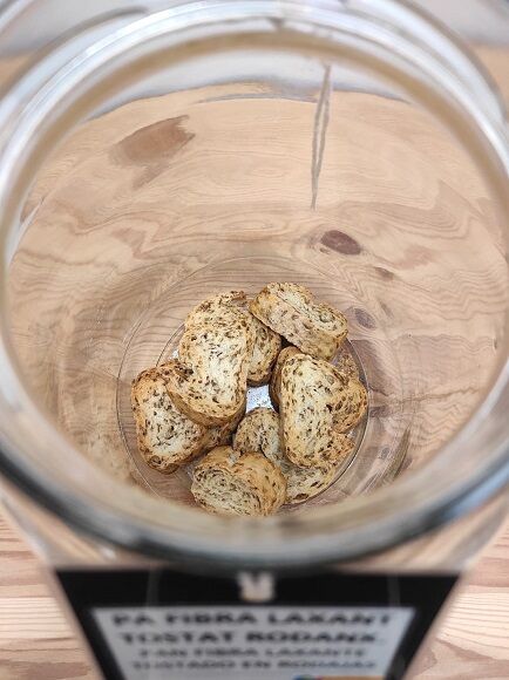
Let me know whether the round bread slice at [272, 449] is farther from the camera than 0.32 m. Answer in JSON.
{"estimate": true}
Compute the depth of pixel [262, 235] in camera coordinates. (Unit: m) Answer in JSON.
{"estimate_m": 0.722}
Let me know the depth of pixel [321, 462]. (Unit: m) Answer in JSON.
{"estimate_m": 0.653}
